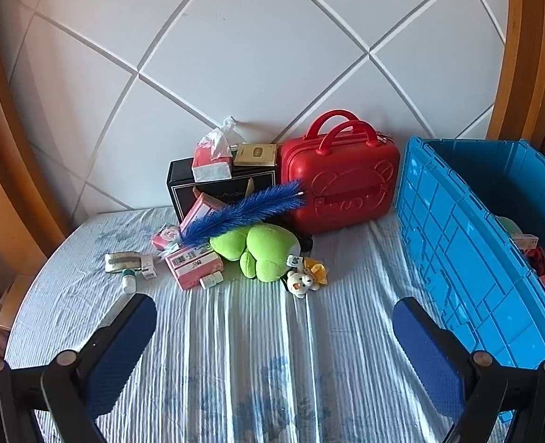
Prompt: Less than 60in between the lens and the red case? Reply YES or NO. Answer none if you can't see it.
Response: YES

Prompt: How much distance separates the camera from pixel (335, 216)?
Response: It's 27.8in away.

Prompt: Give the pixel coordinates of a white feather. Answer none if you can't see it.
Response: none

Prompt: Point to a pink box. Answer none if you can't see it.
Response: (195, 265)

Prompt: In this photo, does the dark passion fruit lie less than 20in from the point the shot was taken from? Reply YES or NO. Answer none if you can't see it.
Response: none

